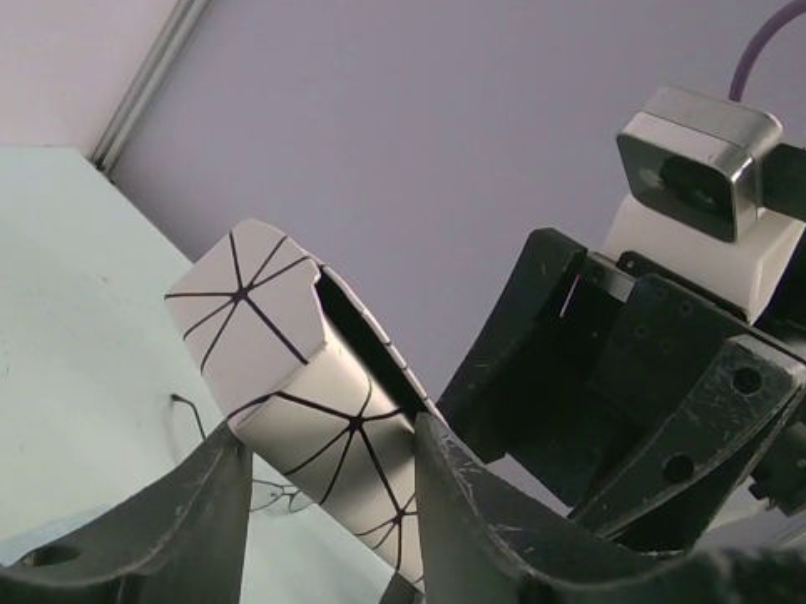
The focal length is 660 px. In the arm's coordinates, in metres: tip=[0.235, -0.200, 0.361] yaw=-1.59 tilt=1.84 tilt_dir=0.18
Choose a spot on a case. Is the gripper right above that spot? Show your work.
Case: pixel (335, 429)
Spot straight below the gripper: (332, 410)
Offset right in the picture ≈ -0.001 m
Offset up in the picture ≈ -0.009 m
Picture right, in the arm's axes = (cos(yaw), sin(yaw)) = (cos(-1.59), sin(-1.59)) = (-0.019, -1.000)
Picture up, in the arm's axes = (-sin(yaw), cos(yaw)) = (1.000, -0.019)
Move = offset right × picture right + offset up × picture up = -0.001 × (-0.019, -1.000) + (-0.009) × (1.000, -0.019) = (-0.009, 0.001) m
Target = tip + move = (0.235, -0.200) + (-0.009, 0.001) = (0.226, -0.199) m
Distance to move = √((-0.009)² + 0.001²) = 0.009 m
Lined up (within 0.02 m)? 0.009 < 0.02, so yes
